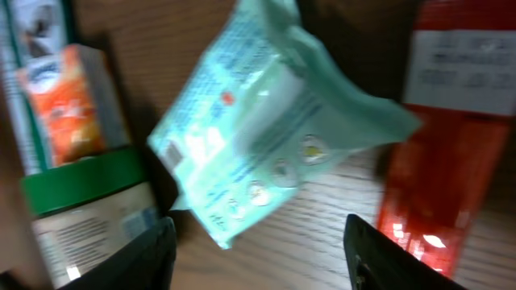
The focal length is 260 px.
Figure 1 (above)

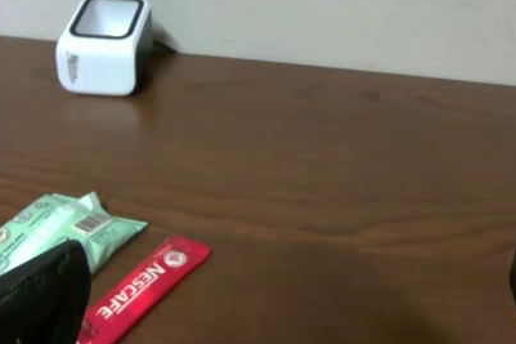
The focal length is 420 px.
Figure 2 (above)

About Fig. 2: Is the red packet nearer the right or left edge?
left
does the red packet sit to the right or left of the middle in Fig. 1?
right
